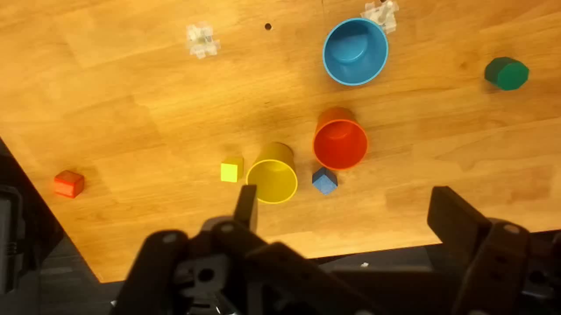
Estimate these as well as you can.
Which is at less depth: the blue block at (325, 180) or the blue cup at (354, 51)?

The blue cup

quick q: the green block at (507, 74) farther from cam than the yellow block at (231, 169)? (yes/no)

No

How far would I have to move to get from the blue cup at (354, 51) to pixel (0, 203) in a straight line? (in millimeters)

Around 1252 mm

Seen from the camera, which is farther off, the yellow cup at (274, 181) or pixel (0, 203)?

Pixel (0, 203)

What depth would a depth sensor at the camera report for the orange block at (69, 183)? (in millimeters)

Around 579 mm

